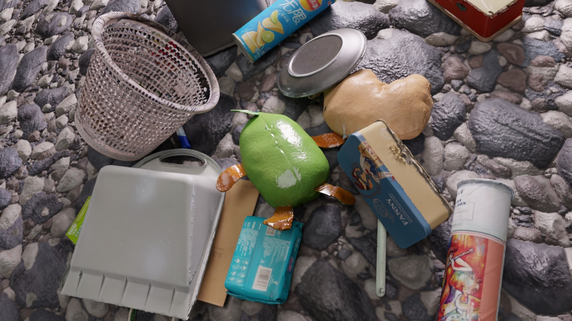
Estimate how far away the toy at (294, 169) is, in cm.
66.0
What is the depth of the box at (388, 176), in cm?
57.4
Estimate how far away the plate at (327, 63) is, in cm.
73.2
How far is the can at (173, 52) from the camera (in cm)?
84.2
